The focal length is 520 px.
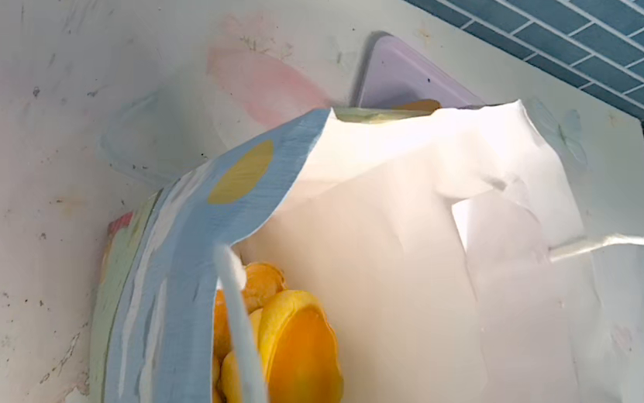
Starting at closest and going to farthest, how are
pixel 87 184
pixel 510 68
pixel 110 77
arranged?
pixel 87 184
pixel 110 77
pixel 510 68

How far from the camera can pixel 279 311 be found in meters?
0.27

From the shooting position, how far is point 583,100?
0.82 meters

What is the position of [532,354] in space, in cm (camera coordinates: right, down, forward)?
(8.0, 5.4, 22.1)

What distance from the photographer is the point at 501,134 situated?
0.23m

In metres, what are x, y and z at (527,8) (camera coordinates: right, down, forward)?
(0.263, -0.235, 0.694)

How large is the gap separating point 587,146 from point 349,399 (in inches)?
26.02

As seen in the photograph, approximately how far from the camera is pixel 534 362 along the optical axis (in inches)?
8.66

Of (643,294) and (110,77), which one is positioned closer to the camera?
(110,77)

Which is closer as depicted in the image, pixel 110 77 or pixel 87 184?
pixel 87 184

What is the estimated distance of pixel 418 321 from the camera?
0.26 m

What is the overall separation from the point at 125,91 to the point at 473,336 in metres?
0.32

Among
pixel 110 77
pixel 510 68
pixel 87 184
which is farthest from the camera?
pixel 510 68

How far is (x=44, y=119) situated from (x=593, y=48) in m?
0.73

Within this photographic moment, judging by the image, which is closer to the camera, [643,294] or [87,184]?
[87,184]

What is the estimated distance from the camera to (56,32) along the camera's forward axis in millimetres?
398

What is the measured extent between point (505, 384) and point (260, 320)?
4.40 inches

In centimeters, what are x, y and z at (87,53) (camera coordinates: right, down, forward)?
(-19.8, -11.5, 40.8)

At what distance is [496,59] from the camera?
716mm

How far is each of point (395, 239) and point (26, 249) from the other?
0.26 metres

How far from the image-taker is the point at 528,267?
0.747 feet

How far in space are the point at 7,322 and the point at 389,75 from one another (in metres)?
0.42

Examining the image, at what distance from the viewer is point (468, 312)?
0.24m
